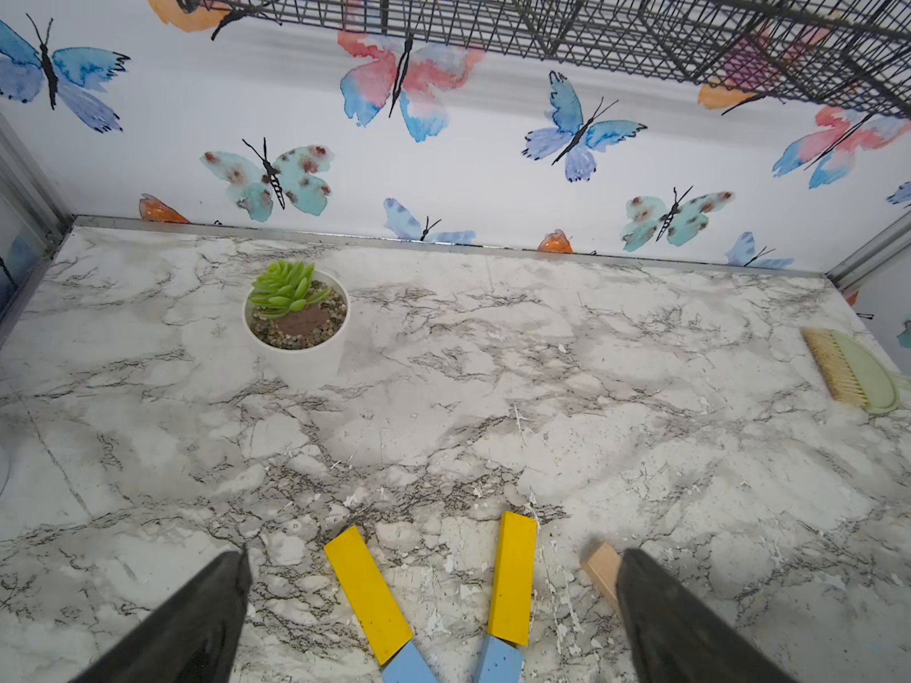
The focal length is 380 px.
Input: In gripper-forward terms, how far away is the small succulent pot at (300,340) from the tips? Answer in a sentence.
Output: The approach-axis offset between the TCP and the small succulent pot at (300,340) is 233 mm.
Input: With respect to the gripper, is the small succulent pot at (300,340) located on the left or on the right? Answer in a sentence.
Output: Compared with the jaws, the small succulent pot at (300,340) is off to the left.
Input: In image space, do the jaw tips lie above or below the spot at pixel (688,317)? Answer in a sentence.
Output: The jaw tips appear below the spot at pixel (688,317) in the frame.
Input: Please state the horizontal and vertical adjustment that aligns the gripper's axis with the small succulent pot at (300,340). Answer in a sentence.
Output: The alignment correction needed for the small succulent pot at (300,340) in the end effector's frame is 107 mm left and 54 mm down.
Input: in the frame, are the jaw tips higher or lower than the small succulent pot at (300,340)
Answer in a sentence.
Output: In the frame, the jaw tips appear lower than the small succulent pot at (300,340).
